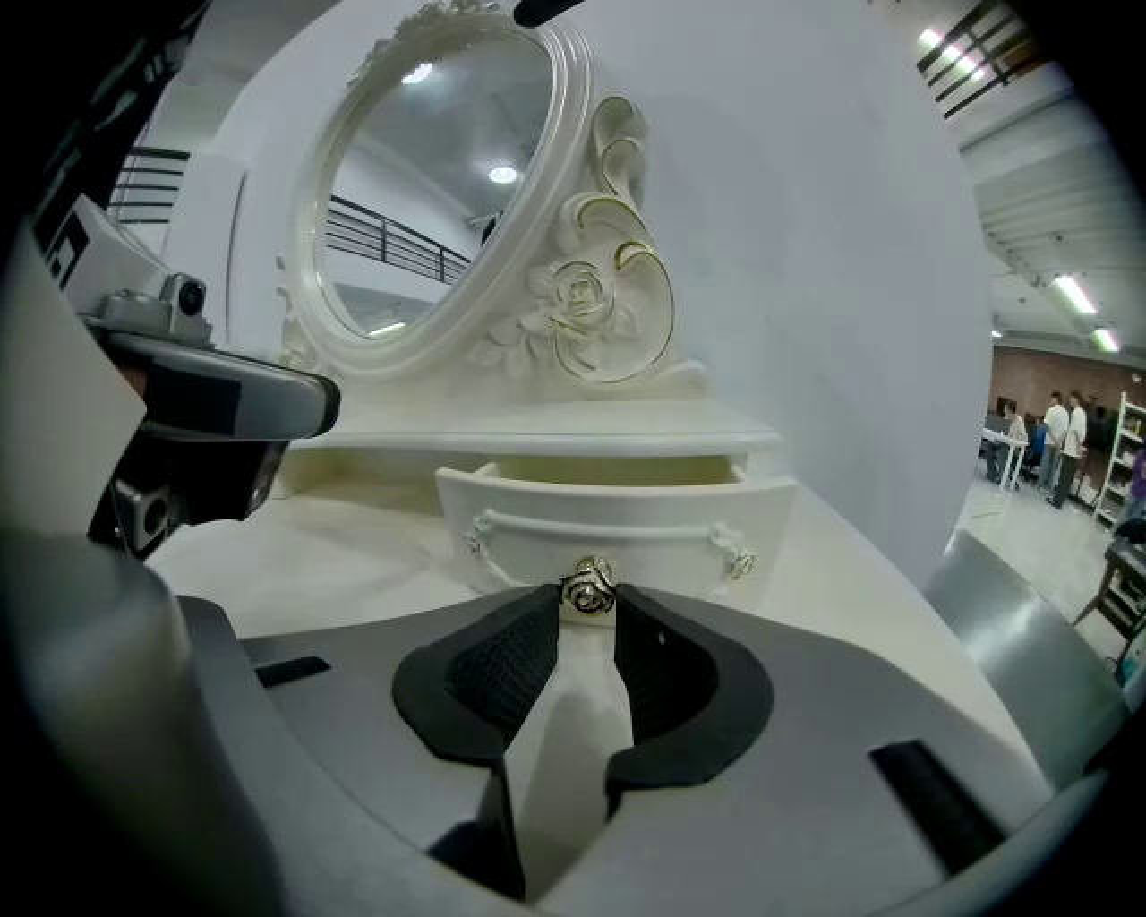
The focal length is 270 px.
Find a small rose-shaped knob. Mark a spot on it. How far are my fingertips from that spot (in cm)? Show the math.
Where the fingertips would meet: at (566, 585), depth ≈ 10.7 cm
Small rose-shaped knob: at (586, 590), depth ≈ 10.0 cm
Ahead = object depth - fingertip depth = 10.0 - 10.7 = -0.7 cm
Right of the fingertips ≈ 0.8 cm
Down from the fingertips ≈ -0.1 cm
Total distance = sqrt(ahead^2 + right^2 + down^2) = sqrt((-0.7)^2 + 0.8^2 + (-0.1)^2) = 1.1 cm
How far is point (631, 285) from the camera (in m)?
0.210
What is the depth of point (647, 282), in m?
0.205
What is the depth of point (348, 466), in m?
0.333
